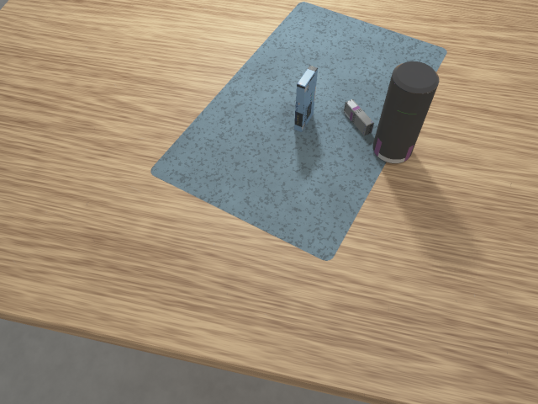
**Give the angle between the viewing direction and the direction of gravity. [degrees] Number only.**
34

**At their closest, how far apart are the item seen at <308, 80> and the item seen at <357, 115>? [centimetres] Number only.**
4

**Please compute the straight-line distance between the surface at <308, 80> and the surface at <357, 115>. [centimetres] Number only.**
10

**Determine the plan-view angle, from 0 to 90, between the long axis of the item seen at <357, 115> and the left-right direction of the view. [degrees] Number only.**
61

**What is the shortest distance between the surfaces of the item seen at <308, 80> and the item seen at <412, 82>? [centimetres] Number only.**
10

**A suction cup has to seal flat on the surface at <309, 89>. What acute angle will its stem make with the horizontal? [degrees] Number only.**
0

